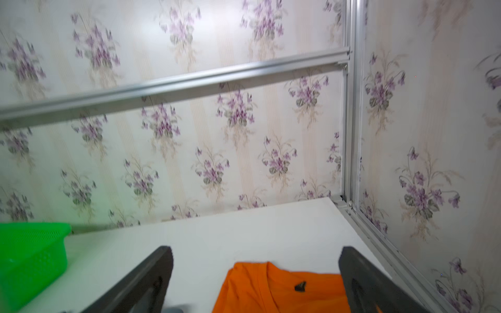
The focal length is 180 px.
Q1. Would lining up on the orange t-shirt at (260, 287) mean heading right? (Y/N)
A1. Y

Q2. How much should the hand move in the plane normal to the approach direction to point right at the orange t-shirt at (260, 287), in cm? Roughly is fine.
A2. 1 right; 25 down

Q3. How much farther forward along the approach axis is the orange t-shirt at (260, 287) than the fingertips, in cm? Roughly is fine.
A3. 12

